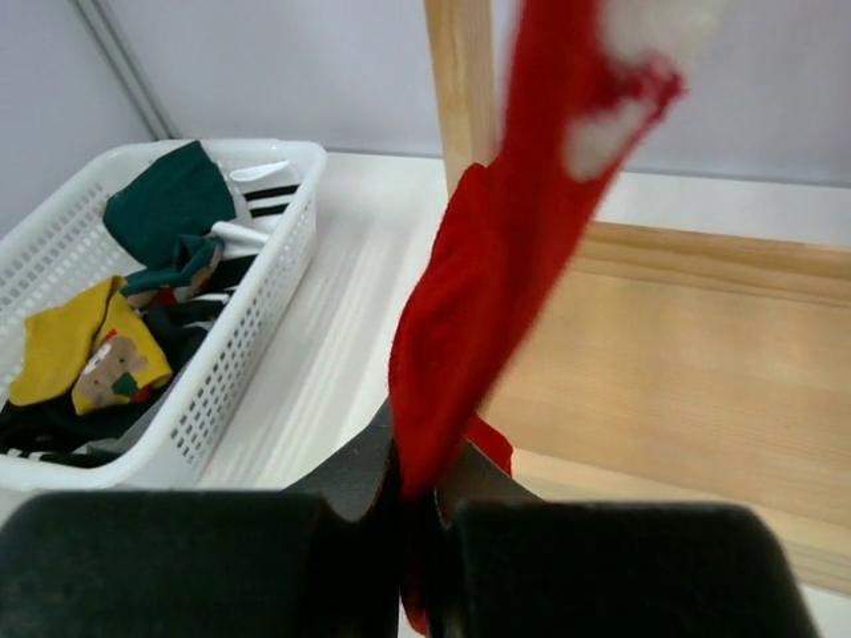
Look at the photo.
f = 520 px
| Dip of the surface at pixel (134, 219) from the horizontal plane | 49° |
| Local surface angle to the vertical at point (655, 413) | 89° |
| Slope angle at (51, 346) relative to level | 18° |
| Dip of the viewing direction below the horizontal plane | 48° |
